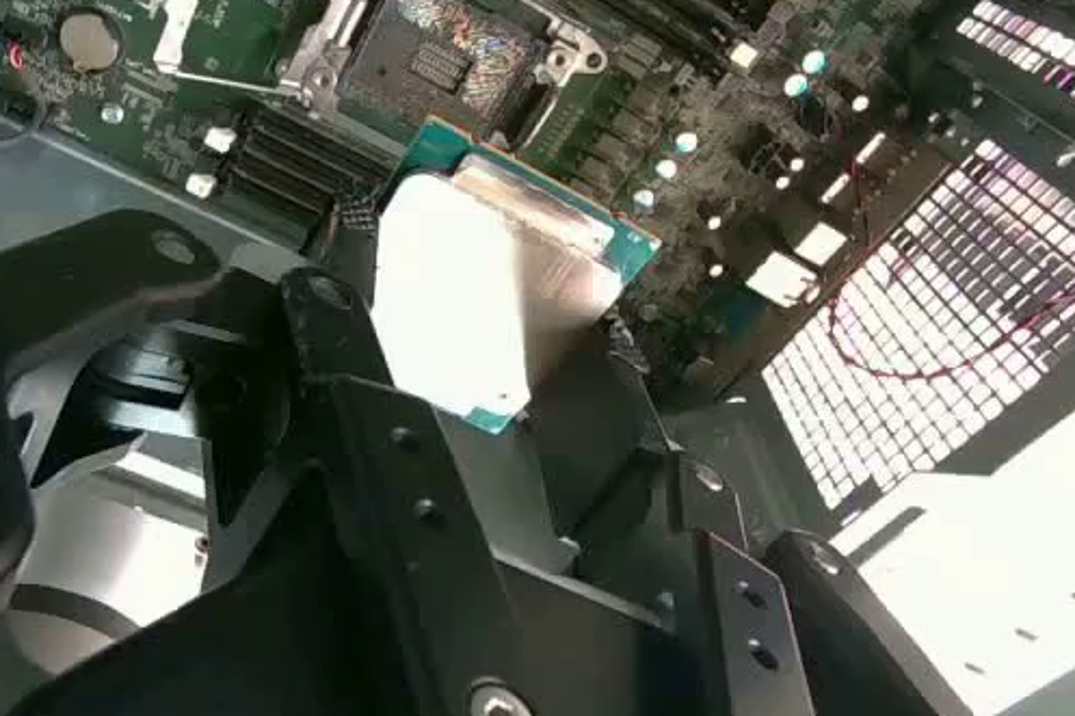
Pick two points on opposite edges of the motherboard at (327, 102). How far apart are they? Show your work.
Physical span ≈ 32.9 cm
Opposite edges: (3, 102), (907, 102)
Apparent span = 907 - 3 = 904 px
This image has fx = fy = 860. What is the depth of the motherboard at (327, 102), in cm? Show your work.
Distance = focal length × physical span / apparent span = 860 × 32.9 / 904 = 31.3 cm
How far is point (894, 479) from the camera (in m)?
0.26
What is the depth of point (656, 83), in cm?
30.8
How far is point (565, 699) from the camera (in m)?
0.07
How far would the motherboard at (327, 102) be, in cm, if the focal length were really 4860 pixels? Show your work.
Distance = focal length × physical span / apparent span = 4860 × 32.9 / 904 = 176.9 cm
